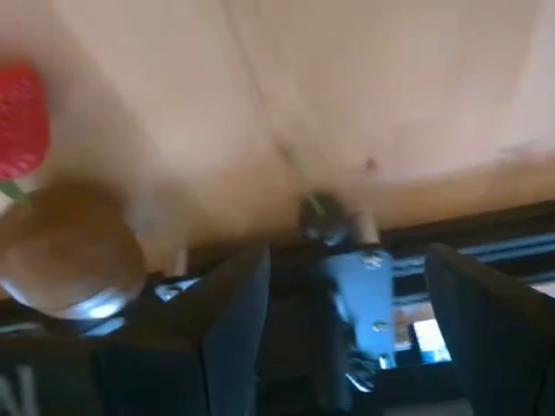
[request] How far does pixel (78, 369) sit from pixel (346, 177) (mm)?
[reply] It comes to 142 mm.
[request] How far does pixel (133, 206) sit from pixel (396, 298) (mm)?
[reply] It comes to 161 mm.
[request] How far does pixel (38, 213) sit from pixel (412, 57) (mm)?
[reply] It comes to 148 mm.
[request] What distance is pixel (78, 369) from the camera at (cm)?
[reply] Close to 3.9 cm.
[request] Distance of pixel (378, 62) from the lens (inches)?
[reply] 4.8 in.
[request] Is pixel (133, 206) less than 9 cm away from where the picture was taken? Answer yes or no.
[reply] no
